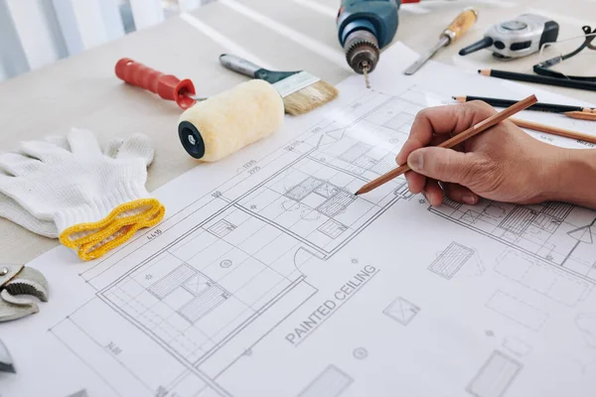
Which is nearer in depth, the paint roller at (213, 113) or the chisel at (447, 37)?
the paint roller
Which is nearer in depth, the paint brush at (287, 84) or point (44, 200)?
point (44, 200)
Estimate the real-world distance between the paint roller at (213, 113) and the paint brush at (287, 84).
15.3 centimeters
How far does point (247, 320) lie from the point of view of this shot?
73.7 centimeters
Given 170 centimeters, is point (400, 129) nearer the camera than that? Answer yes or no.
yes
